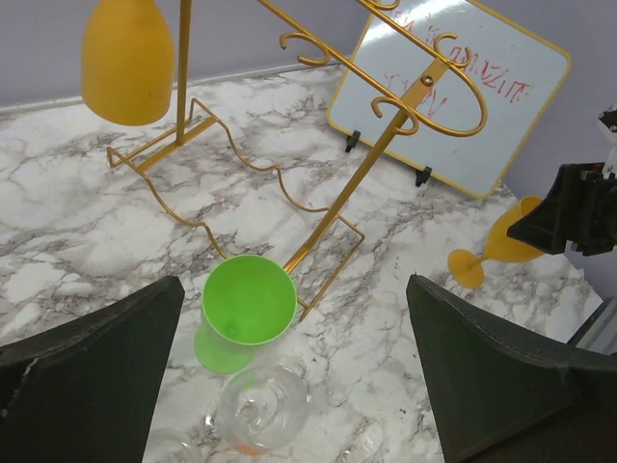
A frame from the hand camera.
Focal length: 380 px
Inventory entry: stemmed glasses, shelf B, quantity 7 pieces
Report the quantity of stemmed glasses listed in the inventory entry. 7 pieces
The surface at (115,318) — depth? 10.0cm
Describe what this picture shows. A gold wire rack with an orange-yellow glass hanging from it stands on a marble-patterned surface, with green and clear cups in front of it, a small whiteboard behind it, and a second gripper at the right holding another orange-yellow glass.
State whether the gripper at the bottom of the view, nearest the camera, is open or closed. It is open.
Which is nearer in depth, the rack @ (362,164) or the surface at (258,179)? The rack @ (362,164)
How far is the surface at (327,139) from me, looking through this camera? 69.8cm
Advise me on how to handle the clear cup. Grip it gently by the sides.
